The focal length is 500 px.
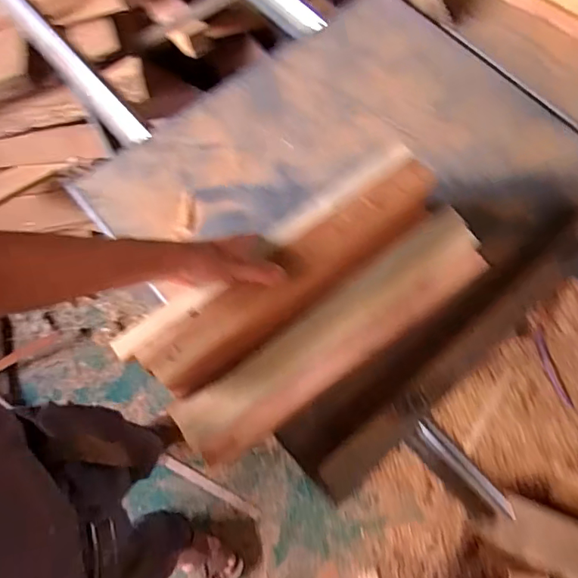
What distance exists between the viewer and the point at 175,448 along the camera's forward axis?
133.4 centimetres

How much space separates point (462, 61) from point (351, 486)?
0.745 metres

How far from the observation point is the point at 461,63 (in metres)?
0.892

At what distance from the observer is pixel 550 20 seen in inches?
35.93

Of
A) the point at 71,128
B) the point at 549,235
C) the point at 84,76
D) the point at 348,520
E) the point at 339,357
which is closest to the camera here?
the point at 339,357

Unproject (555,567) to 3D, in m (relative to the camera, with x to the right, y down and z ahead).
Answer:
(0.565, 0.591, 1.054)

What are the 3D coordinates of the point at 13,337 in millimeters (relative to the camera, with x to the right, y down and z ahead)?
(-798, 139, 1441)

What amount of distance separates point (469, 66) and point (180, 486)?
1.199 metres

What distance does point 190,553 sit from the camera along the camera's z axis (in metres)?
1.213

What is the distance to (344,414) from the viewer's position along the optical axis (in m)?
0.646

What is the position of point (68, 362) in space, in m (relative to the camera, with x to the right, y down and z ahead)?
(-0.630, 0.208, 1.419)

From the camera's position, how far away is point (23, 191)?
1.541 metres

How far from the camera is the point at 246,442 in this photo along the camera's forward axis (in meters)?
0.595

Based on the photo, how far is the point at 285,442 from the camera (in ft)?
2.174

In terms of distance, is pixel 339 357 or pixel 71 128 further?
pixel 71 128

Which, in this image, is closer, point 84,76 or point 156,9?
point 84,76

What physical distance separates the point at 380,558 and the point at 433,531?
15.3cm

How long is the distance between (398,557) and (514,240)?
91.0 cm

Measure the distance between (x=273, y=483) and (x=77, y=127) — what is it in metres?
1.139

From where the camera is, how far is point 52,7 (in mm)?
1429

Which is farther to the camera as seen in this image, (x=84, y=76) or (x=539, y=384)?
(x=539, y=384)

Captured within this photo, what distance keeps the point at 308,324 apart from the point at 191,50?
1.123m

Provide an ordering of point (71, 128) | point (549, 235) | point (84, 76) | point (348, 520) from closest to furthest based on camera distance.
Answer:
point (549, 235) → point (84, 76) → point (348, 520) → point (71, 128)
